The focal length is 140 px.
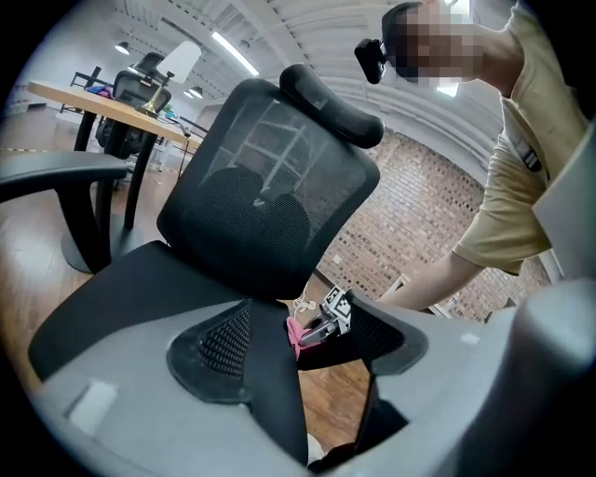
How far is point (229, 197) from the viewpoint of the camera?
1.022 feet

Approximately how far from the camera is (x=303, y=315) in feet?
3.49

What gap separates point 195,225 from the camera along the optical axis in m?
0.30

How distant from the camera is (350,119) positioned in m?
0.34

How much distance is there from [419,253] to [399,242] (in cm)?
27.8

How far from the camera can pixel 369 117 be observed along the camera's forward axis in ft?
1.11

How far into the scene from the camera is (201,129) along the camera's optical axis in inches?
109.68

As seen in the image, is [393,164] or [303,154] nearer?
[303,154]

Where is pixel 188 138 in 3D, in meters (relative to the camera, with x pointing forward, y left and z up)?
(0.324, 0.352, 0.299)

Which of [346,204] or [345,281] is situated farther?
[345,281]

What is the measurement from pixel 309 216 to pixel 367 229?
151.8cm

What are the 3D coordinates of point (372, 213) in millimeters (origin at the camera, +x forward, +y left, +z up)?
(1639, -912, 240)

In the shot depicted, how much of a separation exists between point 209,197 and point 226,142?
0.464 ft

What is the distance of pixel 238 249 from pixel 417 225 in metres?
1.88

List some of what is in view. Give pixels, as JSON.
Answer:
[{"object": "mesh backrest", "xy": [271, 185]}]

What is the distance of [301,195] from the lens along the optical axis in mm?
359

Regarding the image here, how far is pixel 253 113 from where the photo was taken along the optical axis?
290mm

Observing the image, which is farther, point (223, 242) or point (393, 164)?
point (393, 164)
